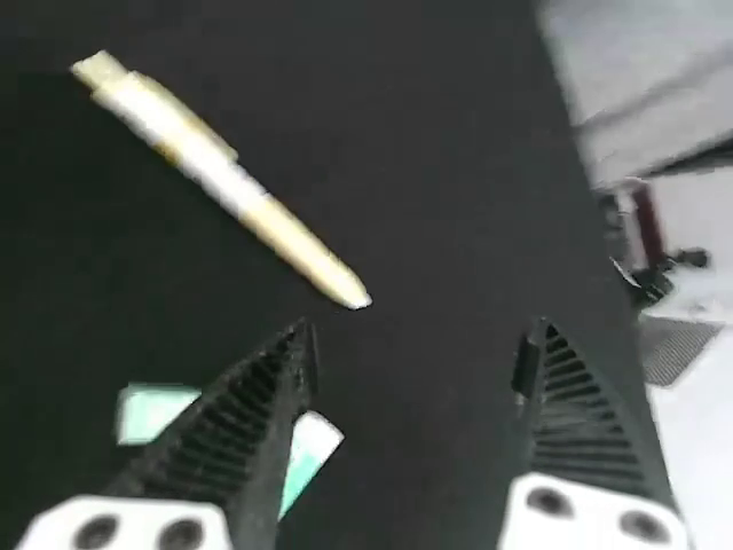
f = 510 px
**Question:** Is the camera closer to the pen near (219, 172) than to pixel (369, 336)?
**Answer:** Yep

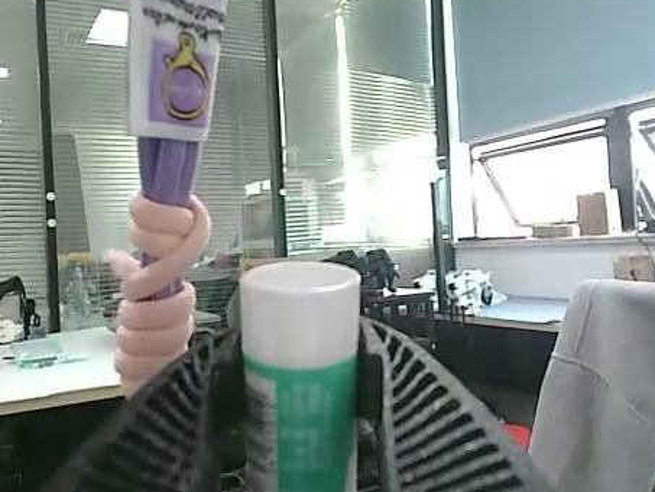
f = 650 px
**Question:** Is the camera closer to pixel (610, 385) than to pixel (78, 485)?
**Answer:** Nope

